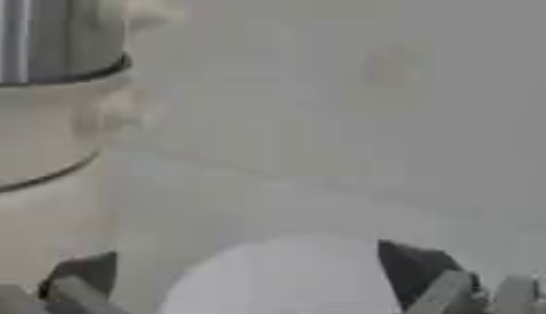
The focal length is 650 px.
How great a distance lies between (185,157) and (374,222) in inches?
9.16

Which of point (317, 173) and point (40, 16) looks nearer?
point (40, 16)

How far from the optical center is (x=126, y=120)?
0.386m

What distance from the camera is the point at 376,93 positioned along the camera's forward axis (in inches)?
28.89

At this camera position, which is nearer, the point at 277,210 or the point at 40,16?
the point at 40,16

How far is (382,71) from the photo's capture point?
2.384ft

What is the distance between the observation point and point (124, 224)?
0.569 m

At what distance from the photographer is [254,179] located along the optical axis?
2.450 feet

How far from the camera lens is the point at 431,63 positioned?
71.9cm

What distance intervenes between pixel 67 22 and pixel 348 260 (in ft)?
0.966

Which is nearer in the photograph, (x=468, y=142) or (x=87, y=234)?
(x=87, y=234)

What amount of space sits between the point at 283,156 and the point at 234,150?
5.8 centimetres

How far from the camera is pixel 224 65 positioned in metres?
0.740

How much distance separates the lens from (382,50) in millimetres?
720

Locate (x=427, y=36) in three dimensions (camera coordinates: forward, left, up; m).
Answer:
(0.712, -0.166, 0.131)

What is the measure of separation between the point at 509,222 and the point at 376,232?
19.3 cm

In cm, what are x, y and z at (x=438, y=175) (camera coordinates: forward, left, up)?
(75.4, -18.6, -2.0)

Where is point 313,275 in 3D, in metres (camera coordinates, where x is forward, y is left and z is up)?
(0.501, -0.029, -0.088)

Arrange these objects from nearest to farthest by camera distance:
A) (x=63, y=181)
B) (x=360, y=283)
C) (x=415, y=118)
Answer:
(x=63, y=181), (x=360, y=283), (x=415, y=118)

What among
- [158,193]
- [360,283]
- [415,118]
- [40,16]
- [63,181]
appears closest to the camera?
[40,16]

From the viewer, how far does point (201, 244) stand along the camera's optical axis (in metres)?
0.558

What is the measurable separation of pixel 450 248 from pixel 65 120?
41.9 centimetres

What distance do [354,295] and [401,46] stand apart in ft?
1.057
